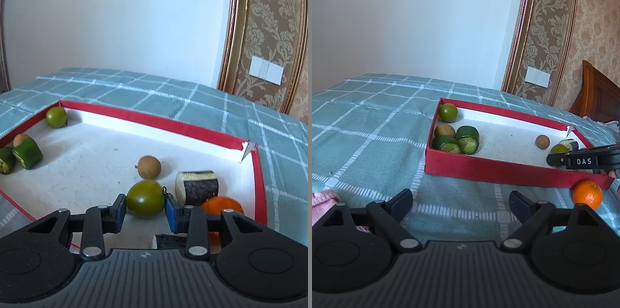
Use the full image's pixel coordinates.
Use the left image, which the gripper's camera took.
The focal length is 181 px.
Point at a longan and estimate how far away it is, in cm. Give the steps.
Pixel: (149, 167)
Opposite edges: (135, 167), (161, 167)
Apparent size = 161 - 135 = 26 px
True size ~ 2.7 cm
Depth = focal length * true size / apparent size = 181 * 2.7 / 26 = 18.8 cm
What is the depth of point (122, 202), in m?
0.118
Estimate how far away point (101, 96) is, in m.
0.382
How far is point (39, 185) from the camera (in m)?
0.176
